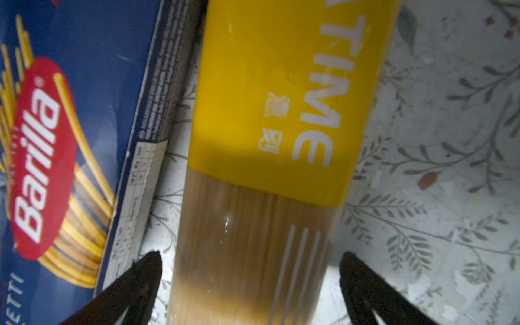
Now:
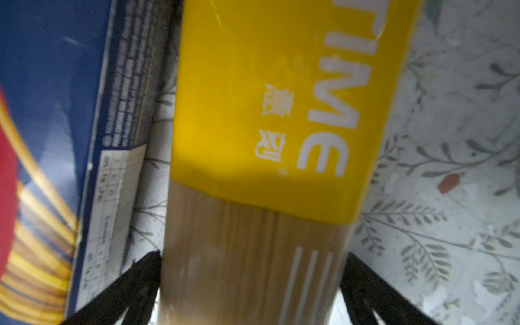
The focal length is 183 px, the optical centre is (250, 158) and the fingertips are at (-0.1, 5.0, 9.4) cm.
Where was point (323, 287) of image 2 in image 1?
[313, 261]
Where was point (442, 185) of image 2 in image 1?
[421, 182]
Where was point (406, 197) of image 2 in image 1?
[390, 191]
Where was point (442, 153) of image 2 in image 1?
[420, 153]
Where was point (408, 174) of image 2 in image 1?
[391, 171]
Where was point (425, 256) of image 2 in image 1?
[409, 246]
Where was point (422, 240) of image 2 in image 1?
[405, 231]
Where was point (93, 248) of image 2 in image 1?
[123, 223]
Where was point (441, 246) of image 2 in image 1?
[422, 237]
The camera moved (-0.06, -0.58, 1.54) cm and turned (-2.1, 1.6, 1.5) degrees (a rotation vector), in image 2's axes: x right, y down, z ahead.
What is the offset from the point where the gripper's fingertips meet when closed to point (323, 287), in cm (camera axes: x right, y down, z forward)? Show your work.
Match in image 1: (313, 261)
Lens distortion: small
Corrected for the turn = (313, 261) rotated by (2.1, -1.6, -1.5) degrees = (309, 250)
Parallax in y = 250 - 287 = -37 px
Pixels from centre = 250 - 158 = 92 px
Depth = (focal length * move down - pixels from centre * move ahead) / parallax = (183 * (-0.58) - 92 * 1.54) / (-37) = (-106.14 - 141.68) / (-37) = -247.82 / (-37) = 6.7 cm
Right of the camera ~ 2.7 cm
Down from the camera ~ 4.5 cm
From the fingertips = (right, down, depth) - fingertips = (2.7, 4.5, 6.7) - (-0.1, 5.0, 9.4) = (2.8, -0.5, -2.7) cm
Between the fingers? maybe
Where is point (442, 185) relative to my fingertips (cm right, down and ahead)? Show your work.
Match in image 1: (421, 182)
Lens distortion: small
Corrected for the turn = (421, 182) rotated by (2.1, -1.6, -1.5) degrees = (412, 170)
Parallax in x = 412 - 442 = -30 px
Pixels from centre = 412 - 250 = 162 px
Depth = (focal length * move right - pixels from centre * move ahead) / parallax = (183 * (-0.06) - 162 * 1.54) / (-30) = (-10.98 - 249.48) / (-30) = -260.46 / (-30) = 8.7 cm
Right of the camera = (x - centre x) * depth / focal length = (442 - 250) * 8.7 / 183 = 9.1 cm
Down from the camera = (y - centre y) * depth / focal length = (185 - 158) * 8.7 / 183 = 1.3 cm
From the fingertips = (right, down, depth) - fingertips = (9.1, 1.3, 8.7) - (-0.1, 5.0, 9.4) = (9.2, -3.7, -0.7) cm
Between the fingers? no
